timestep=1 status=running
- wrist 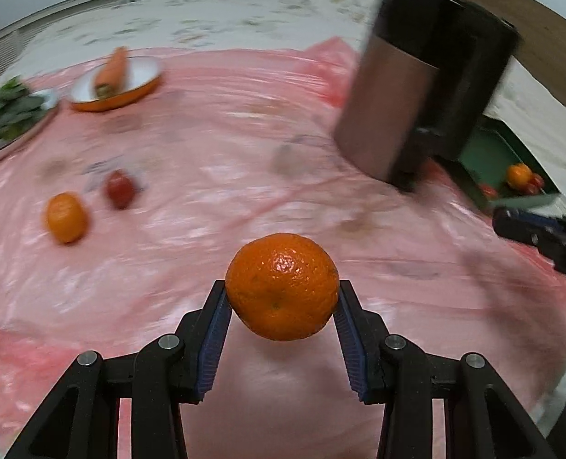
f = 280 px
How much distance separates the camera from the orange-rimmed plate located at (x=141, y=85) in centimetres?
It's 34.5 centimetres away.
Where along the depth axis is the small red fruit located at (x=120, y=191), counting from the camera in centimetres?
The small red fruit located at (x=120, y=191) sits about 22.0 centimetres away.
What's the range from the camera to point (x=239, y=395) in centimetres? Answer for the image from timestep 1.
About 14.9 centimetres from the camera.
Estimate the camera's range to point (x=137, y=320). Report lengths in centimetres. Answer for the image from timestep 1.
Its depth is about 17.4 centimetres.
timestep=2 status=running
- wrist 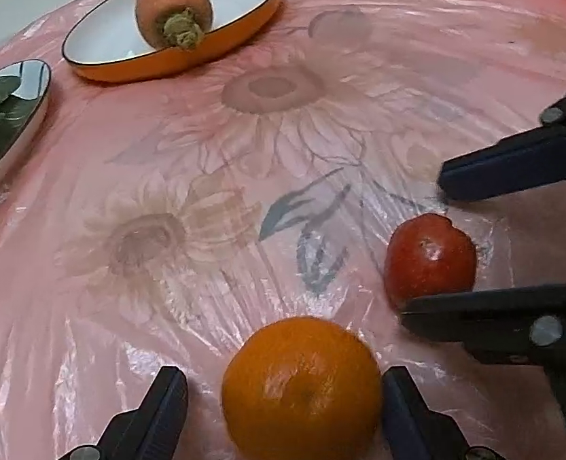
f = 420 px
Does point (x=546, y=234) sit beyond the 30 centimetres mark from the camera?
no
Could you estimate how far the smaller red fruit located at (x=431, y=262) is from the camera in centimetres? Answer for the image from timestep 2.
11.5 centimetres from the camera.
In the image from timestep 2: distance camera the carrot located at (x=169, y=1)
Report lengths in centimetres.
21.5 centimetres from the camera.
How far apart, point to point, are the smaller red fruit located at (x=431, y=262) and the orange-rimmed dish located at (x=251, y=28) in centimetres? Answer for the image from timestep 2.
About 19.8 centimetres apart.
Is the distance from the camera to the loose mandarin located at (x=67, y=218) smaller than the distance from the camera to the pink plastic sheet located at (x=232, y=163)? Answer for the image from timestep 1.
yes
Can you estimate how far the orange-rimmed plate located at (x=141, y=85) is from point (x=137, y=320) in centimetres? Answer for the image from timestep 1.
It's about 34.6 centimetres.
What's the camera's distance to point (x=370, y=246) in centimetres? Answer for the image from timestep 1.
It's 23.7 centimetres away.
